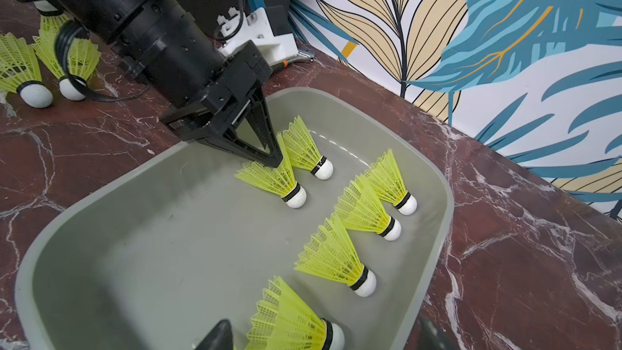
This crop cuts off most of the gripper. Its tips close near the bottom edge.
Query: How far apart are the fingertips and the pinched shuttlecock located at 305,155, in inches? Answer in JSON.
Result: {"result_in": 9.9}
Query: How far apart are the fingertips and the stray shuttlecock located at 276,180, in inches? Answer in JSON.
Result: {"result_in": 8.6}
Query: How far apart are the fingertips and the shallow grey plastic storage box located at 159,258, in inches? Answer in JSON.
Result: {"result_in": 8.8}
